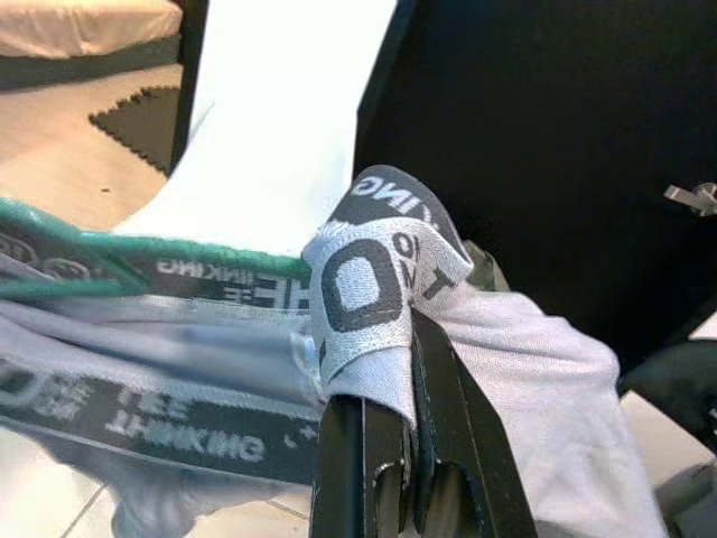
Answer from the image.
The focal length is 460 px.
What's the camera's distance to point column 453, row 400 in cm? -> 7 cm
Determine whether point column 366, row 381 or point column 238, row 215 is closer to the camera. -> point column 366, row 381
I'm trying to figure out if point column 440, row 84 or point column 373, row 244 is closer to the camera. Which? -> point column 373, row 244
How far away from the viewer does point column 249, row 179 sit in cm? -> 92 cm
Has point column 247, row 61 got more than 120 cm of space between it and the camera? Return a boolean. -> false
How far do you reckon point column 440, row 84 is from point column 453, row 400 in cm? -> 91 cm
